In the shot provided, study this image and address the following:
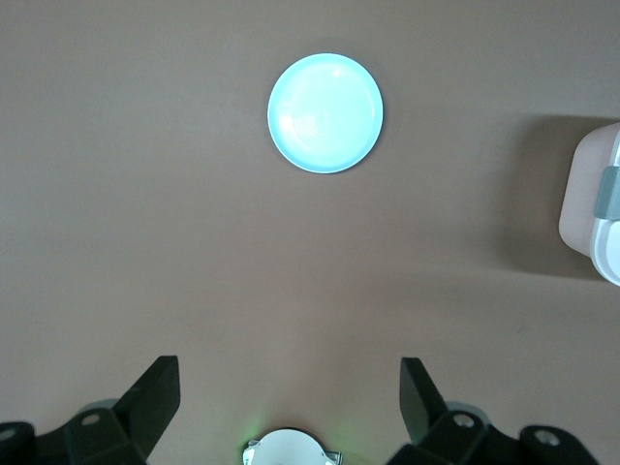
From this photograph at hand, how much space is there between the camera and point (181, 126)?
0.646 metres

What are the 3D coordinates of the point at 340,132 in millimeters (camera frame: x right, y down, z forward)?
(45, -171, 615)

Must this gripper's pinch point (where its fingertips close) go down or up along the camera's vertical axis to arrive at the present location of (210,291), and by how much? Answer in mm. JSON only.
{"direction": "down", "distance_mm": 39}

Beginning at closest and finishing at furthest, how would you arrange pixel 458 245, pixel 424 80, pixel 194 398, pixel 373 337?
pixel 424 80, pixel 458 245, pixel 373 337, pixel 194 398

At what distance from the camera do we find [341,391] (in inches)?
28.01

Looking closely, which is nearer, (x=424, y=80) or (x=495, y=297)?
(x=424, y=80)

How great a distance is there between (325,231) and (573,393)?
533mm

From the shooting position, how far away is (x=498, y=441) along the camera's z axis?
0.341 ft

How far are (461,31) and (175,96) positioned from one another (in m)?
0.475

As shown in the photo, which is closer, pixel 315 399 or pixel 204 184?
pixel 204 184

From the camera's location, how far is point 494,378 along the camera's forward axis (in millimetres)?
677

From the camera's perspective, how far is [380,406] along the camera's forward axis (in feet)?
2.329

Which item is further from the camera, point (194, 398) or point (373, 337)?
point (194, 398)

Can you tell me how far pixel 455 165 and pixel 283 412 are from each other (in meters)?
0.558

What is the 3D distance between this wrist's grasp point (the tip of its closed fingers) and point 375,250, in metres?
0.505

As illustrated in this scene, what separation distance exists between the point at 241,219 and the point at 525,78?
0.513 metres

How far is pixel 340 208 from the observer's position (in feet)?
2.120

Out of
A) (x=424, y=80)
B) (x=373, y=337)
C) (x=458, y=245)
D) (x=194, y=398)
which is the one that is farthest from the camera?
(x=194, y=398)

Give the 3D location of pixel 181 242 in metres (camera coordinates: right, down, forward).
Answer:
(-0.240, 0.011, 0.685)

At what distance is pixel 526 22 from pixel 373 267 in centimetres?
44.9

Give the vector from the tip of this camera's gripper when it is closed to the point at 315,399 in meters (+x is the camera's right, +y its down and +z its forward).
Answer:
(0.015, 0.251, 0.556)

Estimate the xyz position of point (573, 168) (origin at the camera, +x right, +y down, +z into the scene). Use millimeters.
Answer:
(405, -106, 577)

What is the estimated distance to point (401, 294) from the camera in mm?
664

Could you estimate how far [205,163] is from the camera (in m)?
0.654

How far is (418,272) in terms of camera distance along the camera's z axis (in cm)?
65.4

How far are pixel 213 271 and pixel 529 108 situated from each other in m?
0.598

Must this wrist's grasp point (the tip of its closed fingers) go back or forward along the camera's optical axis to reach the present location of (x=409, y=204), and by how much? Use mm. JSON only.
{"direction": "forward", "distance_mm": 470}
